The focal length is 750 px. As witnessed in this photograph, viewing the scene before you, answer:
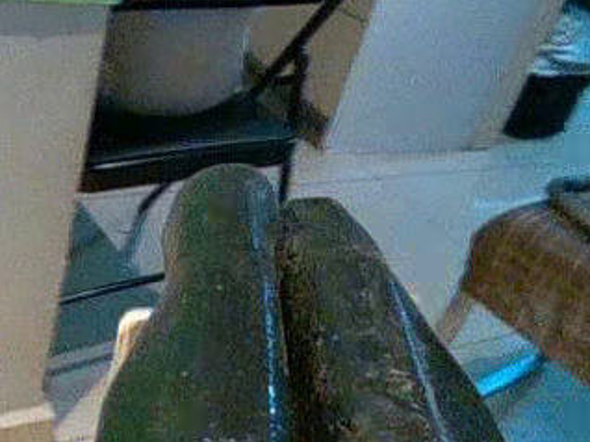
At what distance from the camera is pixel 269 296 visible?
71 millimetres

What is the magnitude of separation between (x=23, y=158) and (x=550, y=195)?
632 mm

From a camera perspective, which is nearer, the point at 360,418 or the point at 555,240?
the point at 360,418

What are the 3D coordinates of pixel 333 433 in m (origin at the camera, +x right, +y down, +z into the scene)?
(0.003, 0.017, 0.062)

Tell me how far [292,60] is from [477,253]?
34.8cm

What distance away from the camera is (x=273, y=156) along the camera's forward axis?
38.80 inches

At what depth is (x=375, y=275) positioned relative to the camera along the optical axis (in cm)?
7.5

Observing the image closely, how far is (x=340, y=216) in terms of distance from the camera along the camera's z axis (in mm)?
88

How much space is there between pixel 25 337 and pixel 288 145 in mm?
414

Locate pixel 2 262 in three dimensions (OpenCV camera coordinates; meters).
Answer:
(-0.285, 0.041, 0.709)

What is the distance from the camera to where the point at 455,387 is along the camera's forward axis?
2.63 inches

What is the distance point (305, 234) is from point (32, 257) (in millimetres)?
694

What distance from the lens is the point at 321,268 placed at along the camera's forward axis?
0.08 metres

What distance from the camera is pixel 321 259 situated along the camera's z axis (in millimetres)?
77

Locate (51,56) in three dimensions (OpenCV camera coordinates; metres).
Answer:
(-0.203, -0.137, 0.602)

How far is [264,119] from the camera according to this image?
993 millimetres

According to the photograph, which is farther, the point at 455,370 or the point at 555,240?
the point at 555,240

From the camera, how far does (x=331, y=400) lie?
63 mm
